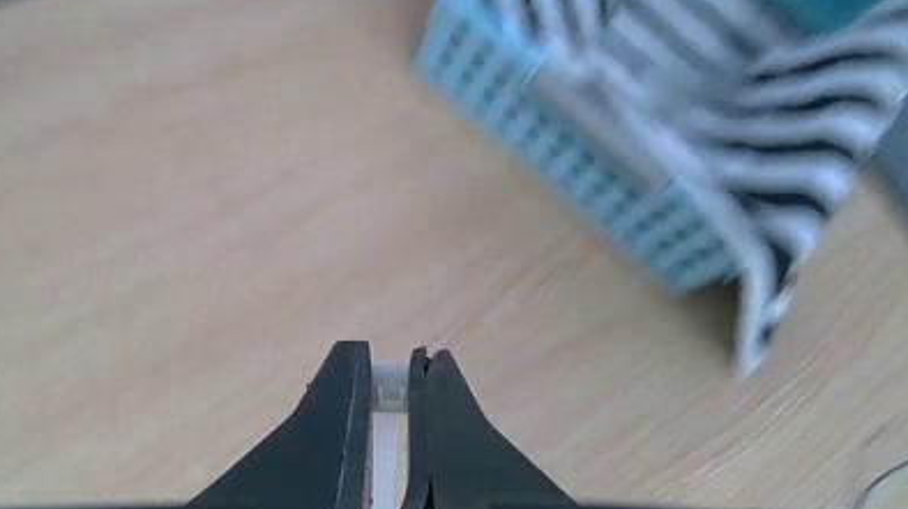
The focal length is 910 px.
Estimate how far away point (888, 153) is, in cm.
61.5
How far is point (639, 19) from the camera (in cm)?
53.6
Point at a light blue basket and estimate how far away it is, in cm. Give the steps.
Position in the image: (480, 65)
Endpoints: (435, 5), (702, 285)
Size in pixels = sqrt((702 - 435)^2 + (285 - 5)^2) = 387 px
Real size ≈ 19.5 cm
Distance = focal length * real size / size in pixels = 910 * 19.5 / 387 = 45.9 cm
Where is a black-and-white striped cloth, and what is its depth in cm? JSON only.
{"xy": [768, 116], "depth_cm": 47.9}
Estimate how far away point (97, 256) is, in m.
0.401
